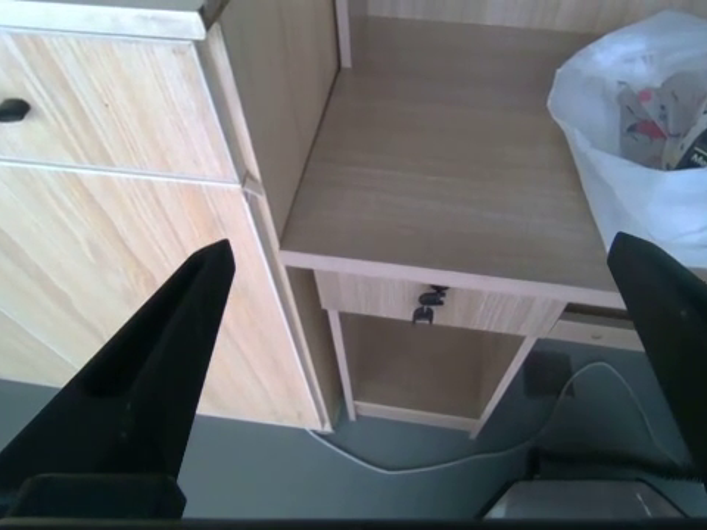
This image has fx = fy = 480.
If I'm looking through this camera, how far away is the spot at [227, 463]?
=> Roughly 108.4 cm from the viewpoint.
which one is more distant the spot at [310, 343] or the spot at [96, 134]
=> The spot at [310, 343] is deeper.
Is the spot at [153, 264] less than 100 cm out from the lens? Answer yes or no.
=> Yes
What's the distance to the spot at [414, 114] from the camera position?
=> 63.7 cm.
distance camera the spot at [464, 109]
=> Maybe 64.1 cm.
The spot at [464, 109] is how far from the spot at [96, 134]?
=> Approximately 43.5 cm.
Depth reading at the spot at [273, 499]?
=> It's roughly 103.5 cm from the lens.
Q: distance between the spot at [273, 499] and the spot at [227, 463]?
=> About 13.2 cm, straight-line.
